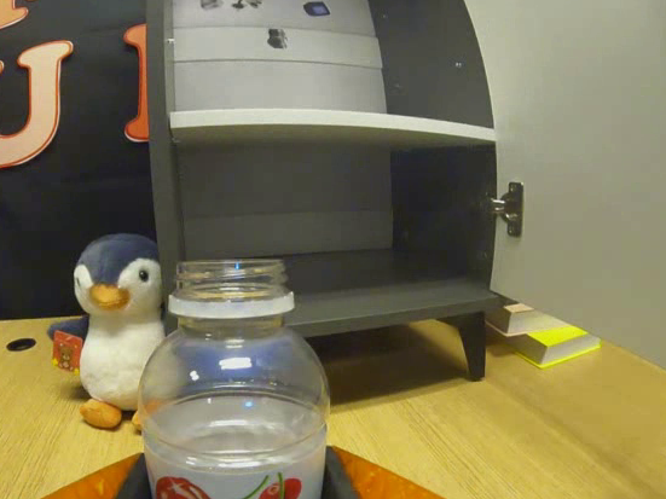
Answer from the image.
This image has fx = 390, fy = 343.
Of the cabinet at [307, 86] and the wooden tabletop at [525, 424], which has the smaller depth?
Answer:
the wooden tabletop
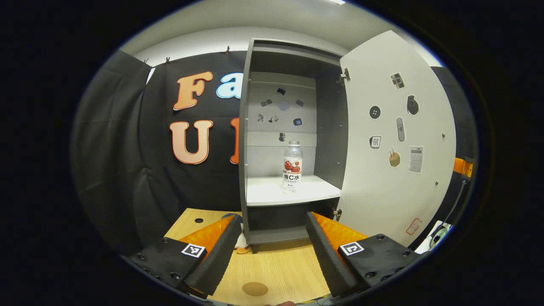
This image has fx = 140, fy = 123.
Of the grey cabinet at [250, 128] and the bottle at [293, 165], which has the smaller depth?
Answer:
the bottle
